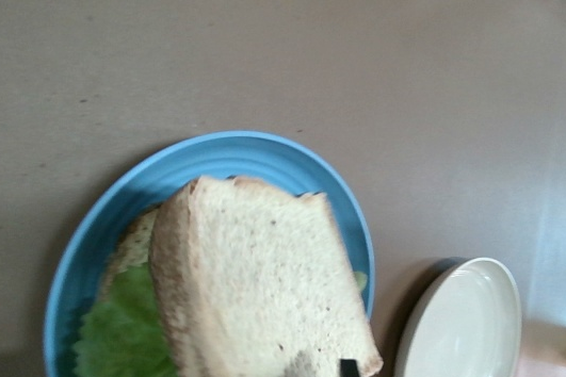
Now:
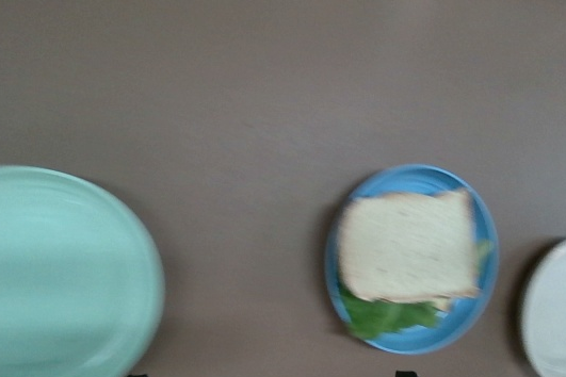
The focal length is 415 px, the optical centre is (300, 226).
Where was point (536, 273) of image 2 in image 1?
[419, 311]
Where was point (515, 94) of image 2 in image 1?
[412, 50]
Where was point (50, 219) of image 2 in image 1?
out of view
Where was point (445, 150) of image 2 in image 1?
[309, 116]
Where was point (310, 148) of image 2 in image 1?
[24, 61]
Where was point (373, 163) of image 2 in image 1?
[177, 118]
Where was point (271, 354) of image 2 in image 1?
out of view
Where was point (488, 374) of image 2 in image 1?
out of view
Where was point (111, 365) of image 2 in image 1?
out of view
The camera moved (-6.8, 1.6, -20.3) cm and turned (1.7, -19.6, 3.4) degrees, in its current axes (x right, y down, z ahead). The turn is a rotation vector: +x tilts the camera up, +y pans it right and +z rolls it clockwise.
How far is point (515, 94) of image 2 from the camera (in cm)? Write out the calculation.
In image 1: (412, 50)
Lens distortion: small
Corrected for the turn = (412, 50) rotated by (-1.7, 19.6, -3.4) degrees = (571, 25)
Disparity in y = 25 - 94 = -69 px
Pixels from centre = 25 - 226 = -201 px
Depth = (focal length * move down - pixels from centre * move ahead) / disparity = (415 * 1.6 - (-201) * (-20.3)) / (-69) = (664 - 4080.3) / (-69) = -3416.3 / (-69) = 49.5 cm
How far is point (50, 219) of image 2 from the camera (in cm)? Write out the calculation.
In image 1: out of view, so can't triangulate
Depth by eye ≈ 34.1 cm
